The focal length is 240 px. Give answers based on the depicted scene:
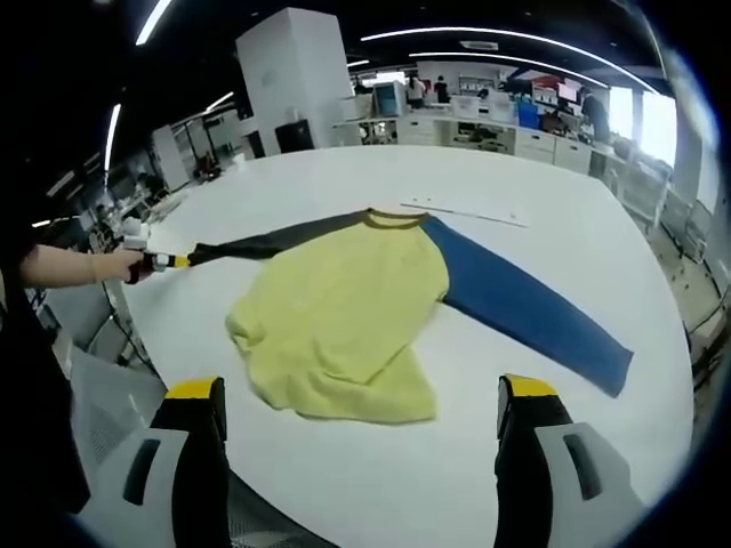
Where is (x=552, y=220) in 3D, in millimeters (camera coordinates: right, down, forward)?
(424, -121, 404)

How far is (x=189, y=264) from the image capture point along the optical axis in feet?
1.607

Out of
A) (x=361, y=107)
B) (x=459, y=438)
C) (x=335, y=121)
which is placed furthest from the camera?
(x=335, y=121)

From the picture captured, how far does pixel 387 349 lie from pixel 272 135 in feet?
11.228

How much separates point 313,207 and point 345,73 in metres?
3.272

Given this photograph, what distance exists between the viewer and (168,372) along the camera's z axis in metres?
0.274

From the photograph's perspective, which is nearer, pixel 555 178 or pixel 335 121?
pixel 555 178

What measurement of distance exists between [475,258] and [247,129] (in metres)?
3.791

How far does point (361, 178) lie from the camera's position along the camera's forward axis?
703mm

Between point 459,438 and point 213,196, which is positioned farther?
point 213,196

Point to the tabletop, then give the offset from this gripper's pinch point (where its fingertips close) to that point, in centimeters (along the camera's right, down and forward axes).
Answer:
(468, 457), offset (8.8, 11.3, 3.2)

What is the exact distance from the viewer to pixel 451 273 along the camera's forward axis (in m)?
0.339

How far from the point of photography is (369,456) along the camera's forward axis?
0.181 m

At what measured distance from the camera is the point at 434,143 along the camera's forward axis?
204.3 centimetres

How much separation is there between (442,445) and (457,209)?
451 mm

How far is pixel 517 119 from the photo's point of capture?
1552 mm

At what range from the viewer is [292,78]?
2.067 meters

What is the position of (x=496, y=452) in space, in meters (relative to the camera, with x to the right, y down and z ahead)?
(0.126, 0.166, 0.153)
